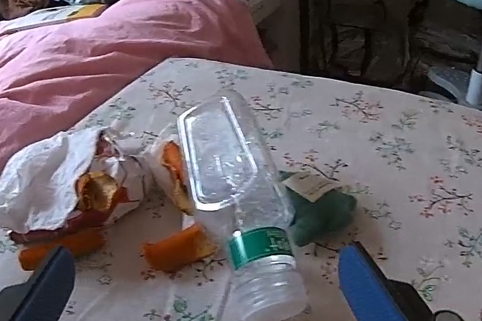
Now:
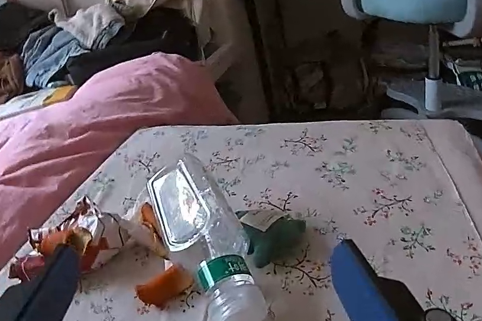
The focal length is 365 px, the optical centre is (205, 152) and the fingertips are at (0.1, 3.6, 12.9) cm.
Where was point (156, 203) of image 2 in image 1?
[186, 146]
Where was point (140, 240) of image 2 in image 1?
[157, 184]
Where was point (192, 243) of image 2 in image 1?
[227, 204]
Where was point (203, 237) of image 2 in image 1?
[239, 199]
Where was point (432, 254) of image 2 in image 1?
out of view
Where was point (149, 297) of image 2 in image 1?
[159, 259]
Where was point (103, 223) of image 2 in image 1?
[124, 168]
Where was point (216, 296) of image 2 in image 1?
[249, 279]
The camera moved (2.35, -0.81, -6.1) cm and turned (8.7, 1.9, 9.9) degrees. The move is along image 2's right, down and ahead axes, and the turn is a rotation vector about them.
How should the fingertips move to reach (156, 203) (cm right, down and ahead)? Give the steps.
In image 1: (186, 146)
Lens distortion: small
Corrected for the turn = (186, 146) rotated by (-8.7, -1.9, -9.9) degrees = (178, 206)
Parallax in x = 178 − 156 = 22 px
Pixels from centre = 178 − 205 = -27 px
Depth = (focal length × move right − pixels from centre × move ahead) ÷ parallax = (365 × 2.35 − (-27) × (-6.1)) ÷ 22 = (857.75 − 164.7) ÷ 22 = 693.05 ÷ 22 = 31.5 cm
Right of the camera = (x − centre x) × depth ÷ focal length = (156 − 205) × 31.5 ÷ 365 = -4.2 cm
Down from the camera = (y − centre y) × depth ÷ focal length = (203 − 152) × 31.5 ÷ 365 = 4.4 cm
Offset = (right, down, depth) − fingertips = (-4.2, 4.4, 31.5) − (0.1, 3.6, 12.9) = (-4.3, 0.8, 18.6) cm
Between the fingers? no
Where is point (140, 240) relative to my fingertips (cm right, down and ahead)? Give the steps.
In image 1: (157, 184)
Lens distortion: too large to triangulate
Depth by eye ≈ 33.7 cm
Right of the camera ≈ -6.2 cm
Down from the camera ≈ 8.4 cm
Offset = (right, down, depth) − fingertips = (-6.2, 8.4, 33.7) − (0.1, 3.6, 12.9) = (-6.3, 4.8, 20.8) cm
Between the fingers? no
